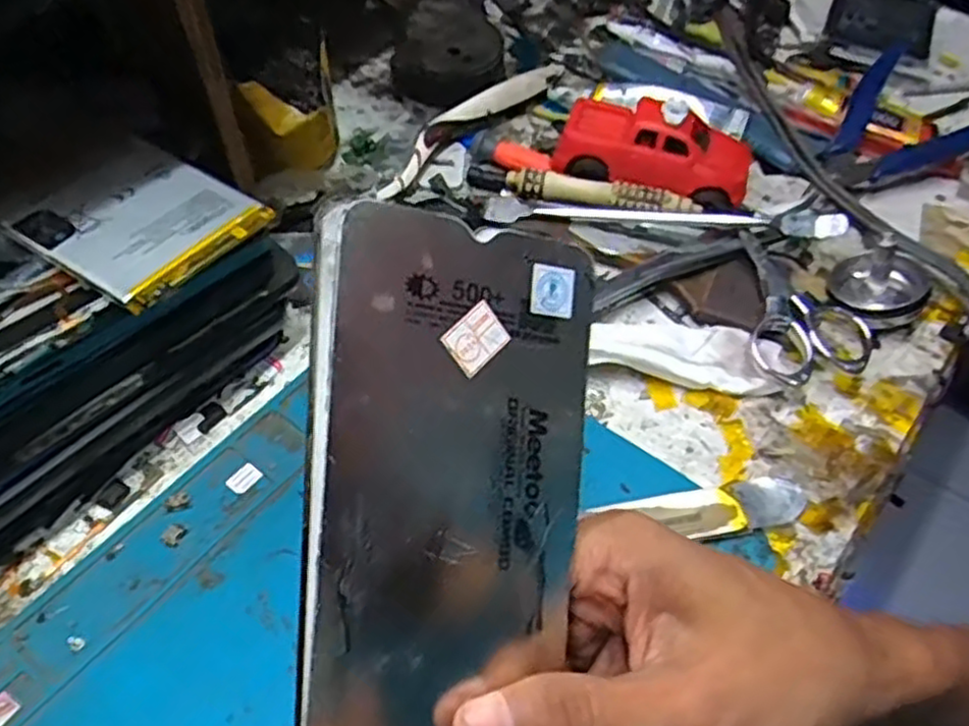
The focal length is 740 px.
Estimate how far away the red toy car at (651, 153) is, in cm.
36.7
